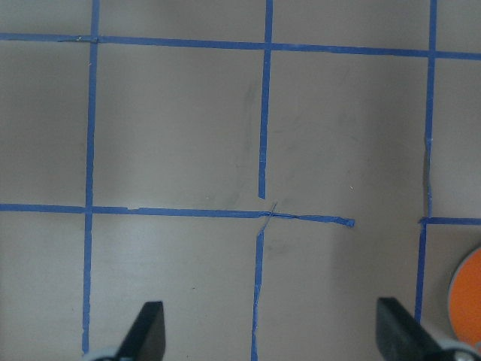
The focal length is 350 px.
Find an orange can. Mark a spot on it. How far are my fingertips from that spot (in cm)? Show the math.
Where the fingertips would meet: at (267, 307), depth ≈ 16.0 cm
Orange can: at (470, 301), depth ≈ 48.7 cm
Forward = object depth - fingertip depth = 48.7 - 16.0 = 32.7 cm
Right of the fingertips ≈ 30.9 cm
Down from the fingertips ≈ 11.0 cm
Total distance = sqrt(forward^2 + right^2 + down^2) = sqrt(32.7^2 + 30.9^2 + 11.0^2) = 46.3 cm
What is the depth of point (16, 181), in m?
0.488
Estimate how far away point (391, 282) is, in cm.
50.9
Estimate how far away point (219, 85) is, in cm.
49.2
